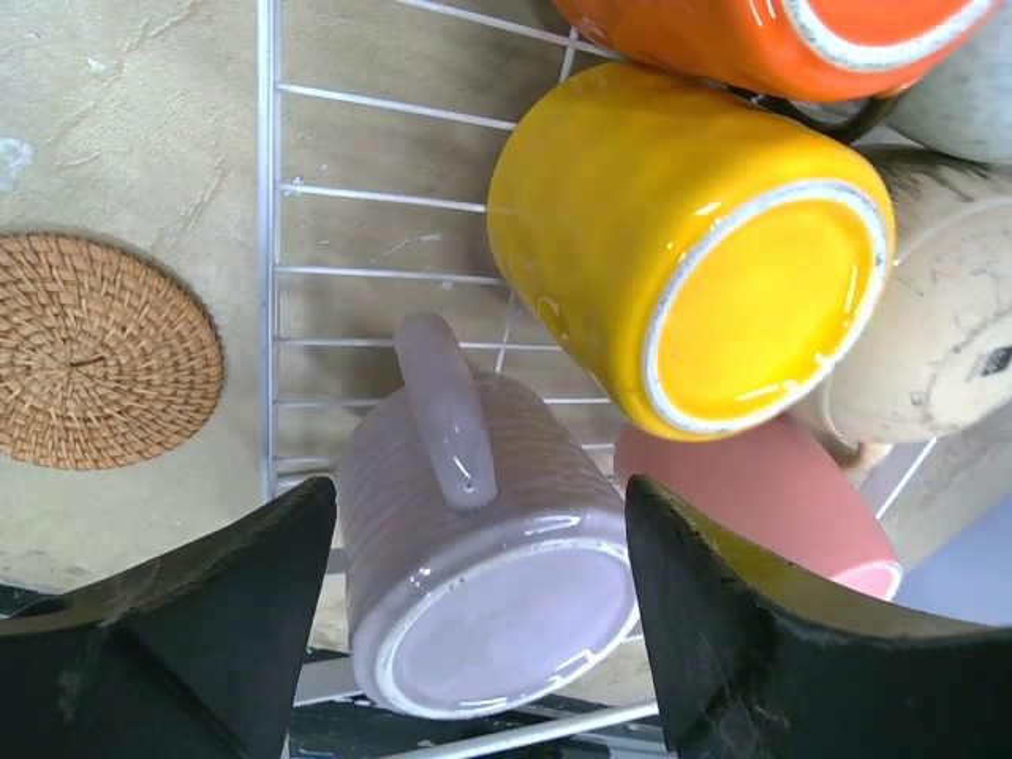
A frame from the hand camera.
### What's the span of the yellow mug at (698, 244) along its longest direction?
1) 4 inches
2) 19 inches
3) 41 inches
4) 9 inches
1)

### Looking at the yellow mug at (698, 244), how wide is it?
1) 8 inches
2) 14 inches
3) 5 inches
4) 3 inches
4)

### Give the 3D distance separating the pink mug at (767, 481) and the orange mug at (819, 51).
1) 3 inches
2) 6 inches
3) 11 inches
2)

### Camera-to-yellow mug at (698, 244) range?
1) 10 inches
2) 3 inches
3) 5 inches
3)

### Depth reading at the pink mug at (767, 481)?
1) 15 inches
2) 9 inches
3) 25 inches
2)

